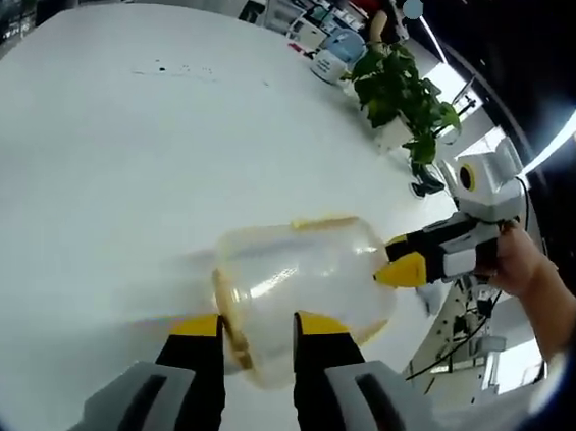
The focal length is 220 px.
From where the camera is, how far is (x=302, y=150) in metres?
0.335

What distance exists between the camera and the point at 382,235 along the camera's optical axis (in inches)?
14.48

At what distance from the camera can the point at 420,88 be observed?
0.419 m

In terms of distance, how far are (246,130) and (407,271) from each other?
26.0 cm

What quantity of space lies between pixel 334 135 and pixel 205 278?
0.384 metres

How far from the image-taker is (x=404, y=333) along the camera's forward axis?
0.301m

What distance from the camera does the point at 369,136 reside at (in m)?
0.570

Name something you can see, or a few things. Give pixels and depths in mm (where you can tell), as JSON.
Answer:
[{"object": "clear plastic container", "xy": [300, 282]}, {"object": "potted green plant", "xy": [401, 96], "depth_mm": 436}, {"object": "white table", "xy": [100, 141], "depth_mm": 154}, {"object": "small box", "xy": [332, 60], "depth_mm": 556}, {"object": "yellow latch", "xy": [238, 334]}]

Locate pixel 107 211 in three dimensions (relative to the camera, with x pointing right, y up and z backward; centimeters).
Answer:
(-15.7, 0.3, -14.0)

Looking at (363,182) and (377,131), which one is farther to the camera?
(377,131)

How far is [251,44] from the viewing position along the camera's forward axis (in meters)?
0.466

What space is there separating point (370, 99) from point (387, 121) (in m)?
0.085

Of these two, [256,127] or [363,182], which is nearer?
[256,127]

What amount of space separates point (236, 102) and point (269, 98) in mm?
86

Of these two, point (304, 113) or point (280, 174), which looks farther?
point (304, 113)

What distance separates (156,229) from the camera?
164 mm

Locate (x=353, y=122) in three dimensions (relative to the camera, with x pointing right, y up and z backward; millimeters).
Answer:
(185, 254, -540)

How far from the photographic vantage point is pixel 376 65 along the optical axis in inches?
16.91
